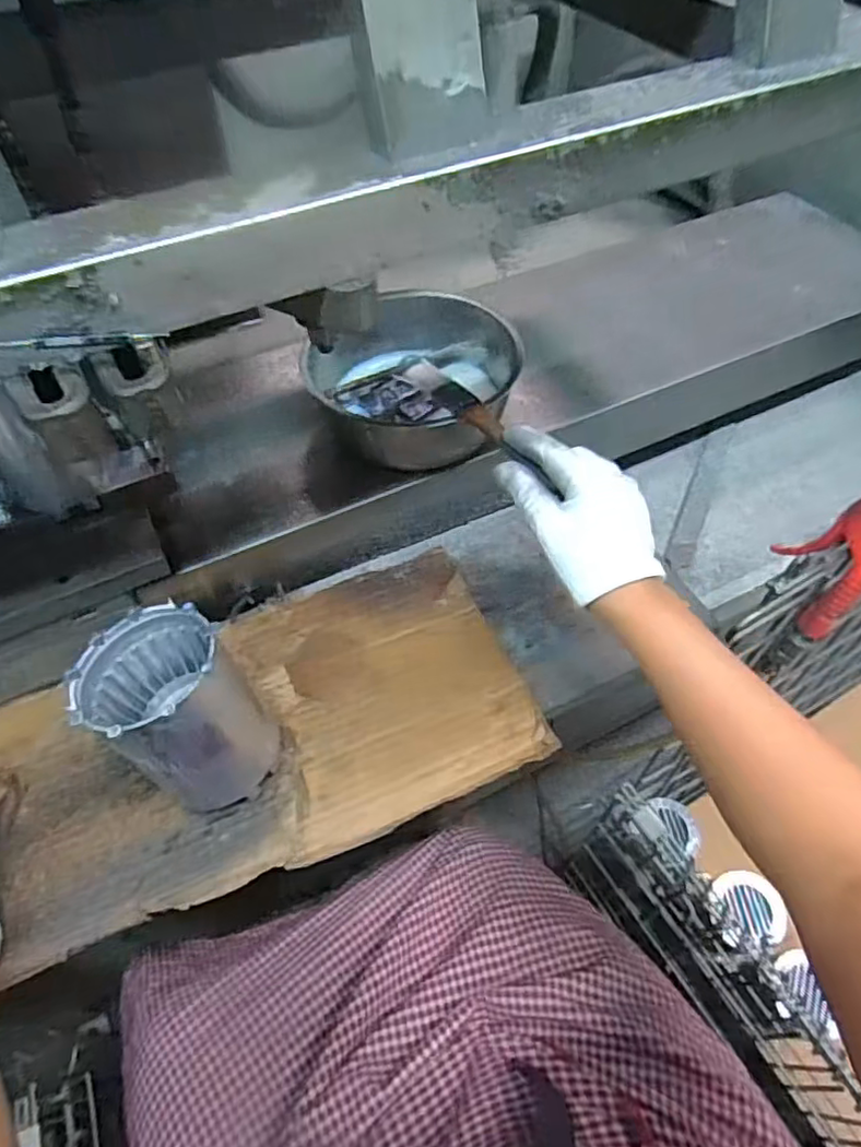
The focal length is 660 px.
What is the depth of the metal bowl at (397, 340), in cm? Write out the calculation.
Edge pixels: (300, 366), (523, 366)
Actual span ≈ 20.1 cm
Apparent span = 523 − 300 = 223 px
Distance from the camera = focal length × actual span / apparent span = 660 × 20.1 / 223 = 59.5 cm
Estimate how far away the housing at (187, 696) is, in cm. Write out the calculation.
Edge pixels: (94, 638), (274, 771)
Actual span ≈ 15.4 cm
Apparent span = √((274 − 94)² + (771 − 638)²) = 224 px
Distance from the camera = focal length × actual span / apparent span = 660 × 15.4 / 224 = 45.4 cm
